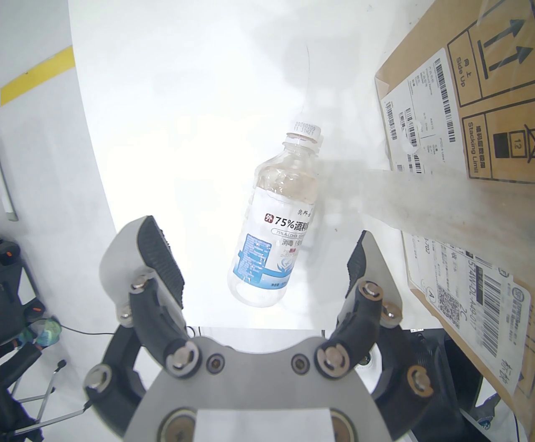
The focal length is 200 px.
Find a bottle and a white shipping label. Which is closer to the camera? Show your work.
Bottle: at (279, 214), depth ≈ 17.0 cm
White shipping label: at (420, 114), depth ≈ 13.0 cm
Comparison: 13.0 < 17.0
Closer: white shipping label
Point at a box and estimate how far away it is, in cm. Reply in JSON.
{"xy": [456, 89], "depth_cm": 9.3}
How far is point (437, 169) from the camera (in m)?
0.127
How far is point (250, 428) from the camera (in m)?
0.043
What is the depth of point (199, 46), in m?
0.201
